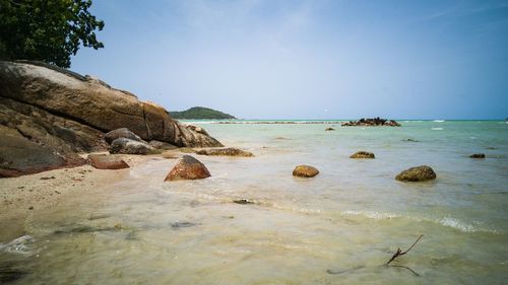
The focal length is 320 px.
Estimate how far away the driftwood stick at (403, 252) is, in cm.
284.5
